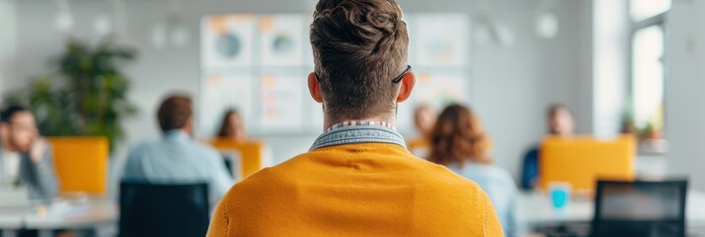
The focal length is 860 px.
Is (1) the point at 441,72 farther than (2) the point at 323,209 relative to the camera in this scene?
Yes

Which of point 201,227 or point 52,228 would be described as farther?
point 52,228

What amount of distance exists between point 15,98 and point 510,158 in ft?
17.9

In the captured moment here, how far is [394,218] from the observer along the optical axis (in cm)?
108

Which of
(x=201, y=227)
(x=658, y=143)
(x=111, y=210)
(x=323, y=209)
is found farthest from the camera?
(x=658, y=143)

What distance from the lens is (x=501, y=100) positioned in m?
9.45

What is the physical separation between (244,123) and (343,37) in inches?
338

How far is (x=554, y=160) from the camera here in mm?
4703

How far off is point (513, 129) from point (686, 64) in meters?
3.75

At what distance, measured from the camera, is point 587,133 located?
8.69 metres

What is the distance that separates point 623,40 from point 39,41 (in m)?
6.36

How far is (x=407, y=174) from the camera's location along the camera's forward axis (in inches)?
43.3

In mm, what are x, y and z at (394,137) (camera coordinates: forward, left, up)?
(1170, -57, -26)

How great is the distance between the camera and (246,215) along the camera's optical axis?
43.2 inches

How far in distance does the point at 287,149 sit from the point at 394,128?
27.6ft

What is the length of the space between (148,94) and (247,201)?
8.91 metres

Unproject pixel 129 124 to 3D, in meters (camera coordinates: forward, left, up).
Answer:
(9.80, 2.54, -0.07)

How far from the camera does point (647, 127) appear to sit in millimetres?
7086

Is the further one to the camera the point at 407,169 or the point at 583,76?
the point at 583,76

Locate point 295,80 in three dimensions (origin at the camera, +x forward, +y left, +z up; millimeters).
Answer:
(9578, 633, 424)

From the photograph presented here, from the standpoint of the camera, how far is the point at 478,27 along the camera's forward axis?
8.20 metres

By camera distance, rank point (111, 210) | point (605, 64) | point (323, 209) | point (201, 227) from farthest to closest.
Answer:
1. point (605, 64)
2. point (111, 210)
3. point (201, 227)
4. point (323, 209)

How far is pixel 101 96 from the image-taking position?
370 inches
